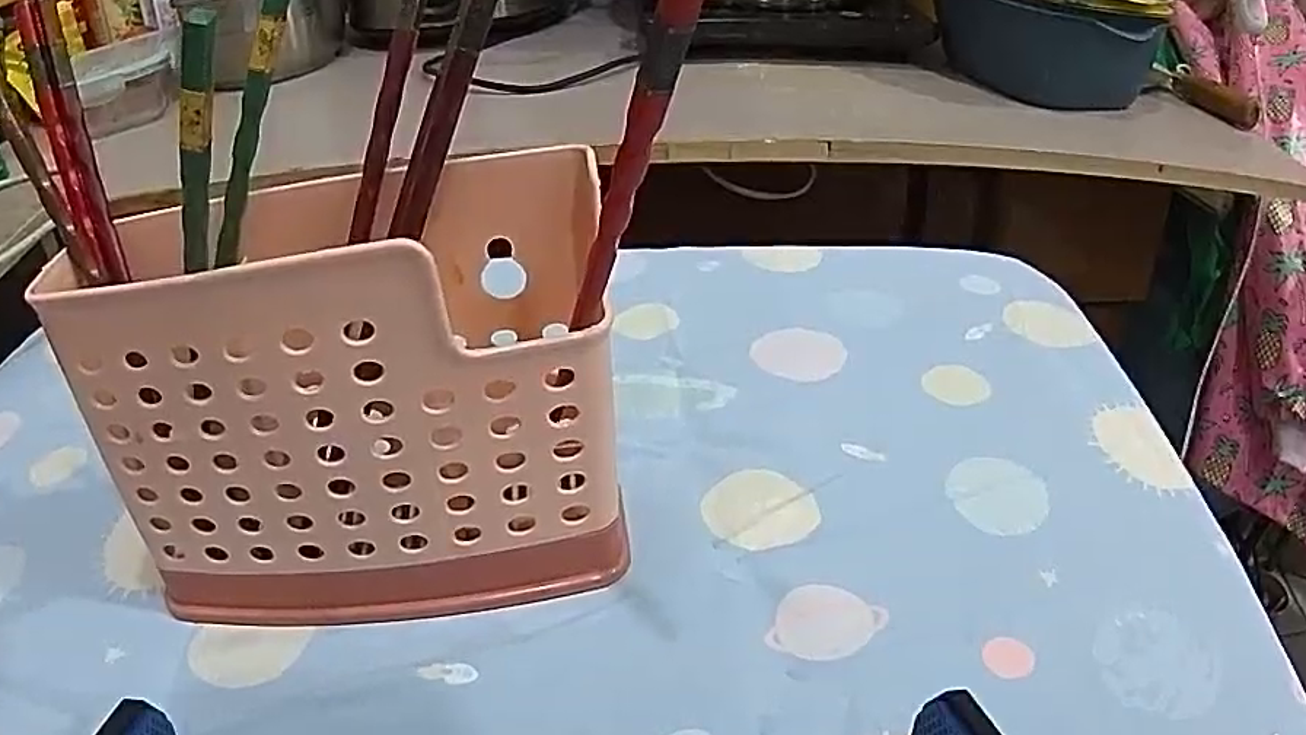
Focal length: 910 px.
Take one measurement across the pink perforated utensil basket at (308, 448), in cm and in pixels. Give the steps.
True span ~ 16.0 cm
Opposite edges: (304, 182), (370, 619)
Apparent span = sqrt((370 - 304)**2 + (619 - 182)**2) = 442 px
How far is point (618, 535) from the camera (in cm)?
33.0
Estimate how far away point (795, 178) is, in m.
0.68
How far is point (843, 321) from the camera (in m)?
0.45
